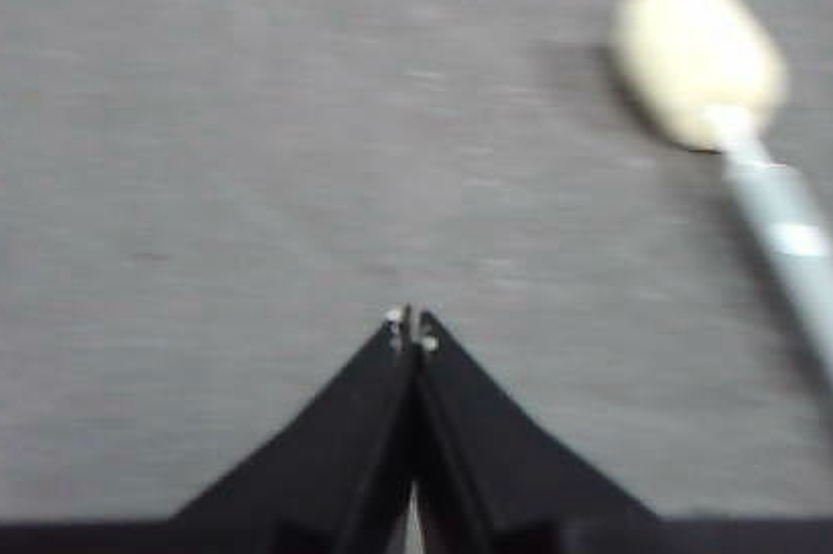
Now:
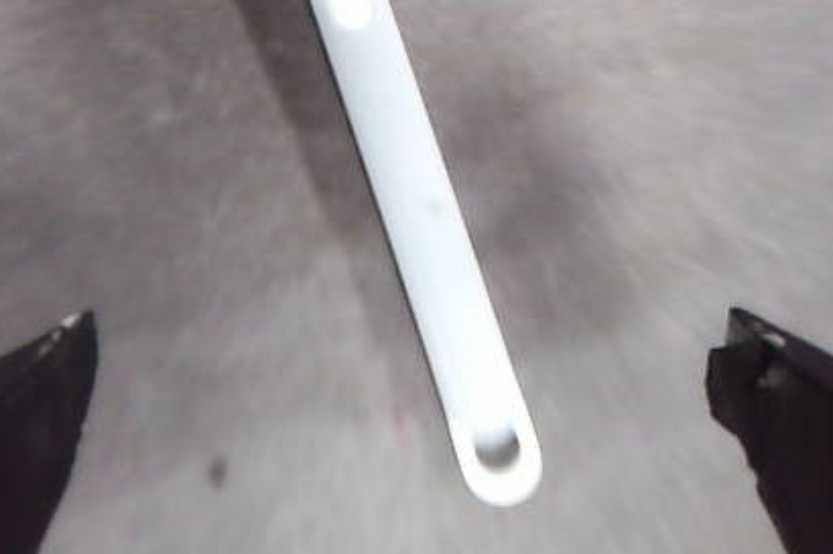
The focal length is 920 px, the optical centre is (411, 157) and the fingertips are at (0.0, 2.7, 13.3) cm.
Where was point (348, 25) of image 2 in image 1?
[802, 253]
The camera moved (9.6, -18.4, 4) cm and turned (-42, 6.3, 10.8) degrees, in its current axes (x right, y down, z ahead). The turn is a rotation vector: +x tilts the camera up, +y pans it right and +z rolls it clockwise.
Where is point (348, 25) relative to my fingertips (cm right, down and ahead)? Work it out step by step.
Same point in image 1: (802, 253)
Lens distortion: small
Without the rotation = (802, 253) rotated by (42, -6.3, -10.8) degrees = (706, -588)
Parallax in y = -588 - 25 = -613 px
Pixels from centre = -588 - 157 = -745 px
Depth = (focal length * move down - pixels from centre * move ahead) / parallax = (920 * (-18.4) - (-745) * 4) / (-613) = (-16928 - (-2980)) / (-613) = -13948 / (-613) = 22.8 cm
Right of the camera = (x - centre x) * depth / focal length = (348 - 411) * 22.8 / 920 = -1.6 cm
Down from the camera = (y - centre y) * depth / focal length = (25 - 157) * 22.8 / 920 = -3.3 cm
From the fingertips = (right, down, depth) - fingertips = (-1.6, -3.3, 22.8) - (0.0, 2.7, 13.3) = (-1.6, -6.0, 9.5) cm
If I closed now, would that point be between the fingertips? no
